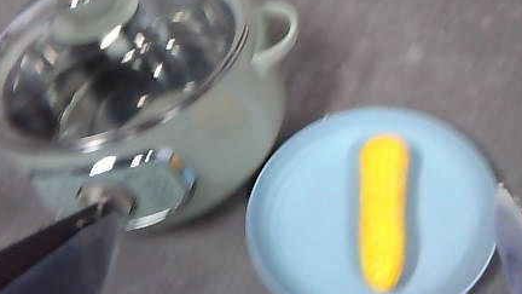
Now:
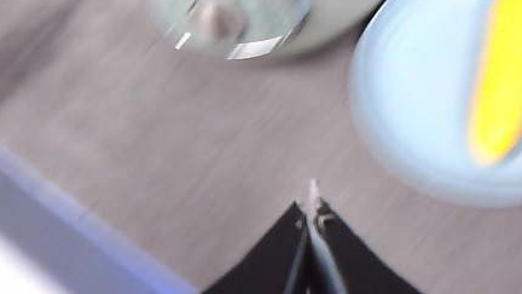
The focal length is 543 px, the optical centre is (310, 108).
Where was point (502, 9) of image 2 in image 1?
[367, 158]
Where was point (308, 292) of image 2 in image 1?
on the gripper
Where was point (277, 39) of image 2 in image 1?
[167, 210]
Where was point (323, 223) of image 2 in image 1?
on the gripper
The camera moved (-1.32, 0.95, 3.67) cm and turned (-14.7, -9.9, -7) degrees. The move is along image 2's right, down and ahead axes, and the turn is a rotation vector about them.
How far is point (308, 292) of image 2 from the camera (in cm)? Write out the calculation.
Same point in image 1: it moves with the camera, so can't triangulate
Depth by eye ≈ 11.8 cm
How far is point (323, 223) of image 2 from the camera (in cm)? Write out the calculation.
Same point in image 1: it moves with the camera, so can't triangulate
Depth by eye ≈ 11.4 cm
